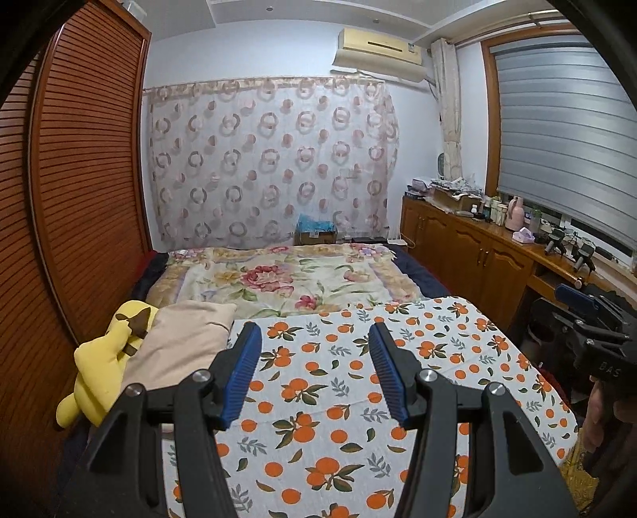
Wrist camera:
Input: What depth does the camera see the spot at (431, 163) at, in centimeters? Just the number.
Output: 218.8
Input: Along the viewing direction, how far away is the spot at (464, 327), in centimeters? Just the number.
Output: 43.4
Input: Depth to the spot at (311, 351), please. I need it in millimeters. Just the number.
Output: 395
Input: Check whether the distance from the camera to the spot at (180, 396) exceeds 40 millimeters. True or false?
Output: True.
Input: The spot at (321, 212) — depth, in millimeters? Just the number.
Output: 2193
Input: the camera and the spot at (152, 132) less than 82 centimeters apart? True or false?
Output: False.
